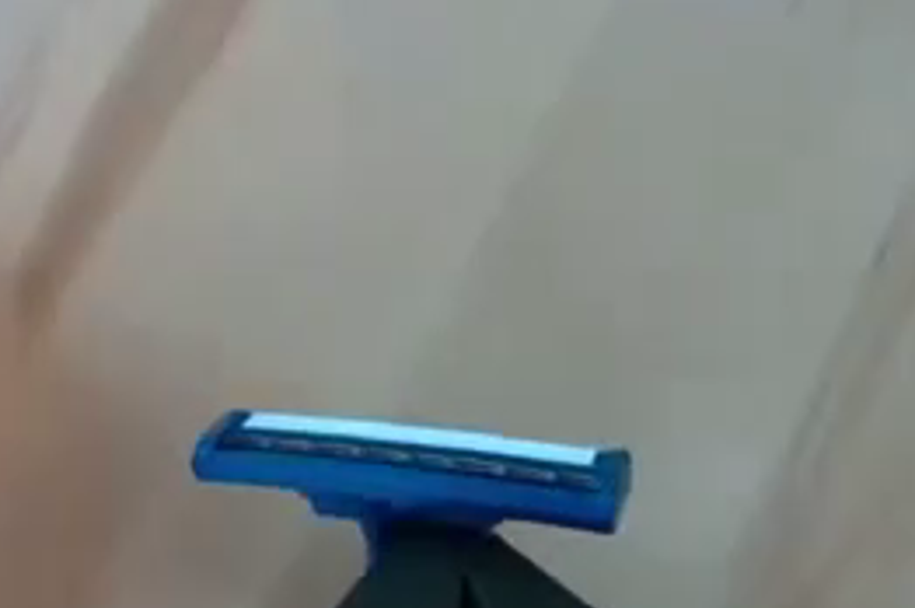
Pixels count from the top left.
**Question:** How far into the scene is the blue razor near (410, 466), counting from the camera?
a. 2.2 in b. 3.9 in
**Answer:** b

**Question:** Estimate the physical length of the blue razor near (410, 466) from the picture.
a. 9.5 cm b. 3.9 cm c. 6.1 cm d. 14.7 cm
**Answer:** b

